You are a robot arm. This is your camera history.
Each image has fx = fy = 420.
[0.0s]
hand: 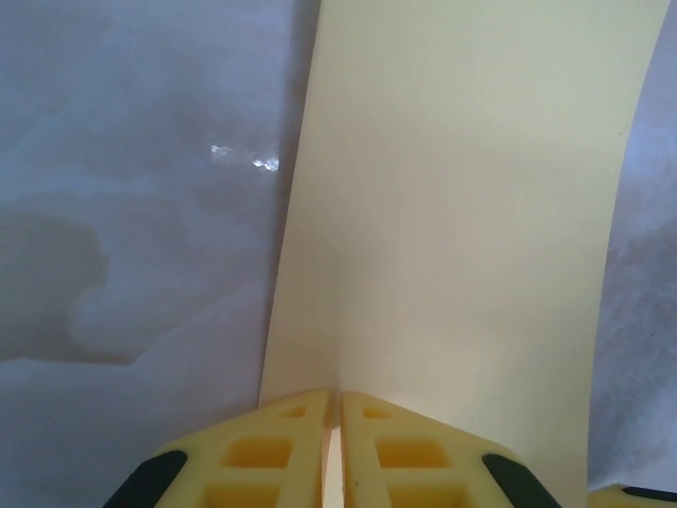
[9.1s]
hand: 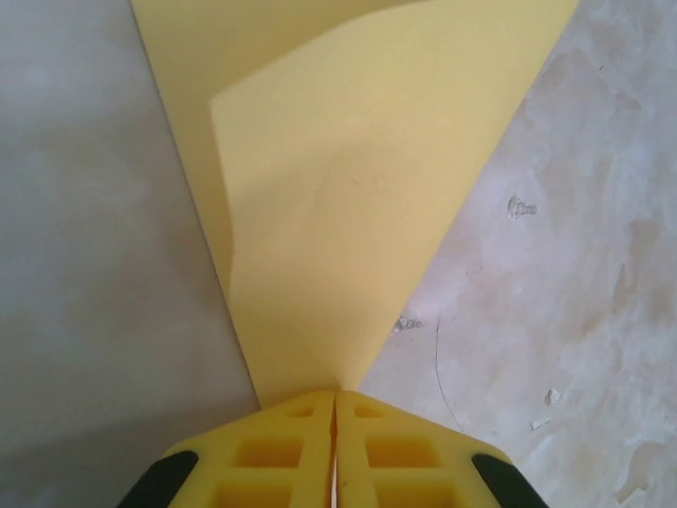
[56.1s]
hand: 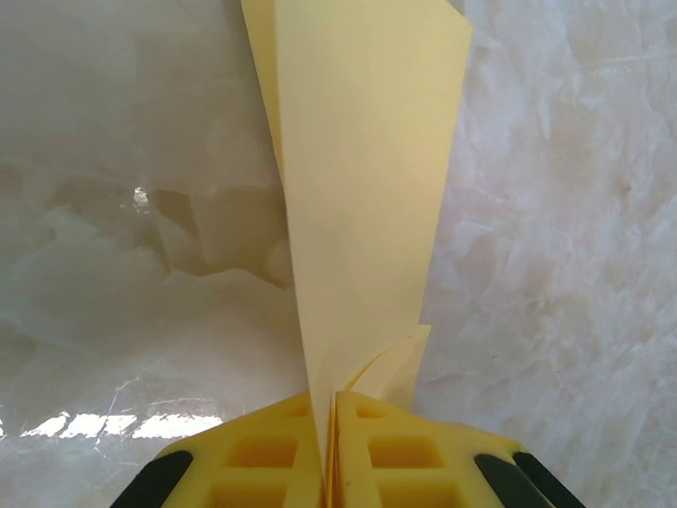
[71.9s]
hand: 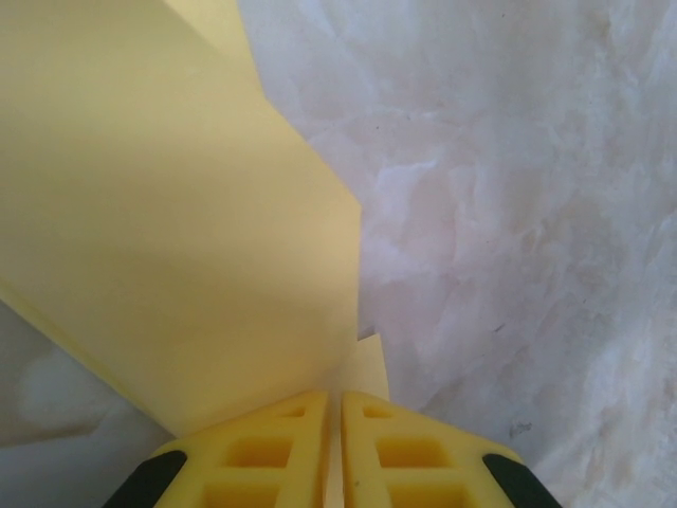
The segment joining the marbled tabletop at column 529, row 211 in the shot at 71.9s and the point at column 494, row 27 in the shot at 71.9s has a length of 2 in.
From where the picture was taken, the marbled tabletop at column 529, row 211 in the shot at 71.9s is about 5 in away.
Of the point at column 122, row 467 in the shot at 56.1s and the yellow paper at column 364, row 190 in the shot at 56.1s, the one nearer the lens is the point at column 122, row 467 in the shot at 56.1s.
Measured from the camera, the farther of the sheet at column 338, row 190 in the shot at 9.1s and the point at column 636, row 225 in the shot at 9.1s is the point at column 636, row 225 in the shot at 9.1s.
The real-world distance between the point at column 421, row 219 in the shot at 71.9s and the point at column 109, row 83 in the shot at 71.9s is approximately 3 in.
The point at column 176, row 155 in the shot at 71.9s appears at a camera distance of 3 in.
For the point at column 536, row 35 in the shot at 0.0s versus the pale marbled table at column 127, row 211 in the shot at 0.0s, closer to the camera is the pale marbled table at column 127, row 211 in the shot at 0.0s.
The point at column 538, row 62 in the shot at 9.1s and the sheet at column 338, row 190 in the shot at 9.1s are 3 in apart.
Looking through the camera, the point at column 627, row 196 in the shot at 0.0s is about 5 in away.
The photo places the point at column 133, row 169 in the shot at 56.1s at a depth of 4 in.
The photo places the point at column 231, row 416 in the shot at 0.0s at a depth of 3 in.
